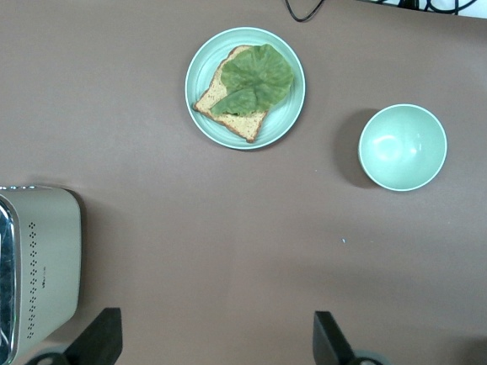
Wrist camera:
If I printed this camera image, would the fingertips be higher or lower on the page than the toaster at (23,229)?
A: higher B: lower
B
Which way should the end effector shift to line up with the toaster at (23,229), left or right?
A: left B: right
A
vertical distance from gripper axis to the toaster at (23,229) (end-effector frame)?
Up: 0.7 cm
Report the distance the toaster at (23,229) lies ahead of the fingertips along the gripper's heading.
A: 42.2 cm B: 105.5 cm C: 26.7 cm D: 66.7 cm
C
